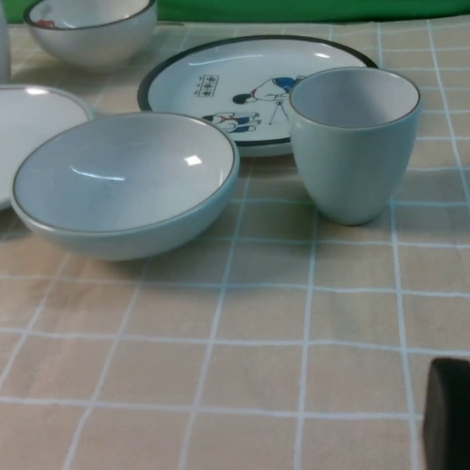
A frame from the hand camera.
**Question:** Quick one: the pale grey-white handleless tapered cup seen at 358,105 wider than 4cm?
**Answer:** yes

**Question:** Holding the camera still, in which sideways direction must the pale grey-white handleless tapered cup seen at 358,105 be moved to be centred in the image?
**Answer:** left

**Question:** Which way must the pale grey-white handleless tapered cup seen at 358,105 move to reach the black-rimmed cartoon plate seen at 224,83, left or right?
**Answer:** left

